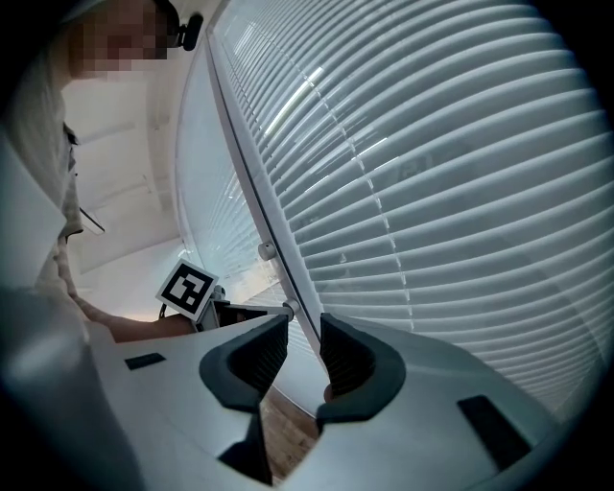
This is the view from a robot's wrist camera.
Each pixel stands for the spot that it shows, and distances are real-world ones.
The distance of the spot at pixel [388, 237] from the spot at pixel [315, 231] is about 10 centimeters.
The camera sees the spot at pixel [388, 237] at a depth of 14 centimeters.
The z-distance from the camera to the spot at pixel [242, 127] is 24 centimeters.
